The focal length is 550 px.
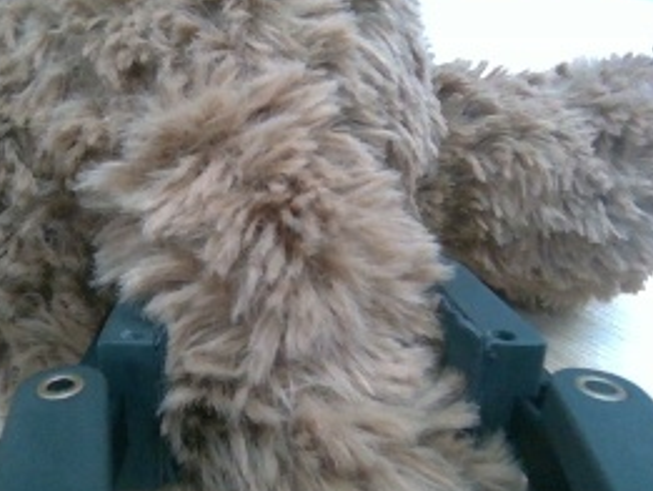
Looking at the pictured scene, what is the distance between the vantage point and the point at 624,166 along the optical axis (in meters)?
0.119

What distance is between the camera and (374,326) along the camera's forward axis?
3.06 inches

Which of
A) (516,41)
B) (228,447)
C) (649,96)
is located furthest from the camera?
(516,41)

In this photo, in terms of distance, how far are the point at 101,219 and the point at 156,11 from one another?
0.108ft

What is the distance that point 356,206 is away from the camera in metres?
0.080

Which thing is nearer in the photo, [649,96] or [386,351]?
[386,351]

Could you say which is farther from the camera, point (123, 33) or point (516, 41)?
point (516, 41)

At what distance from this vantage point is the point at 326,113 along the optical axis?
0.269 feet

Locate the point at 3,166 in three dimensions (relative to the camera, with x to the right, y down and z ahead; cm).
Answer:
(-5.0, -1.2, 7.8)

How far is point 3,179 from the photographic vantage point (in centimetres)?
7.9

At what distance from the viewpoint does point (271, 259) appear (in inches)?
2.90

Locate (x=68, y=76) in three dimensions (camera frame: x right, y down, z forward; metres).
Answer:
(-0.039, -0.026, 0.079)

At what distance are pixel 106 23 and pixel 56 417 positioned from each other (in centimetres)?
5.9

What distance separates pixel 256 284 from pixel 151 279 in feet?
0.048

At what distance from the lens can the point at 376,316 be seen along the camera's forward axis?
78mm

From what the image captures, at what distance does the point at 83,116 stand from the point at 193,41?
2.0cm

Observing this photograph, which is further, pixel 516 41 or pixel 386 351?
pixel 516 41

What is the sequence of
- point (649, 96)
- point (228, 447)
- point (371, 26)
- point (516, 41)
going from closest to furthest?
point (228, 447) → point (371, 26) → point (649, 96) → point (516, 41)

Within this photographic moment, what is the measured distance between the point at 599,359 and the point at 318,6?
13.5 cm

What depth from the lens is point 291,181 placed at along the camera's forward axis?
0.253 feet

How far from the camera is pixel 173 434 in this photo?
6.9 cm

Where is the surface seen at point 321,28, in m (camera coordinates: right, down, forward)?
(-0.001, -0.034, 0.086)

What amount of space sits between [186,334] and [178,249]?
12mm
